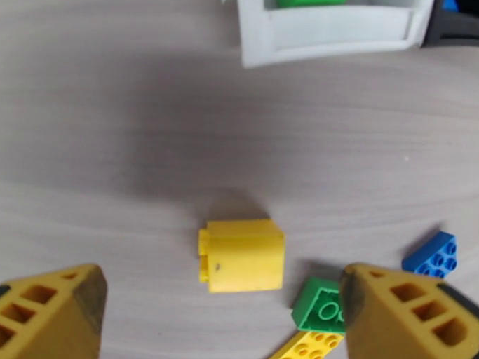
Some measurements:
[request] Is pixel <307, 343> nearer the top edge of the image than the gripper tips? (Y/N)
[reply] N
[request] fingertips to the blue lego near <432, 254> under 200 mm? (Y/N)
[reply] Y
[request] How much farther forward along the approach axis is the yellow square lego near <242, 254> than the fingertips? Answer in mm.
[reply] 38
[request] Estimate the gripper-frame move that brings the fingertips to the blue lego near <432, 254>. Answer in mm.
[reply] 156 to the right, 60 down and 42 forward
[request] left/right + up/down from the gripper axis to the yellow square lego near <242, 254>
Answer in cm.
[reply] 1.0 to the right and 2.8 down
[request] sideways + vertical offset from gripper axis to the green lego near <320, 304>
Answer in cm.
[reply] 6.0 to the right and 7.0 down
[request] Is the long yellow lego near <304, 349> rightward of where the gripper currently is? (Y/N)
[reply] Y
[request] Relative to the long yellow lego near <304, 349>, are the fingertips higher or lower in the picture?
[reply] higher
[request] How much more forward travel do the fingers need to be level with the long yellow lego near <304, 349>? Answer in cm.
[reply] 1.4
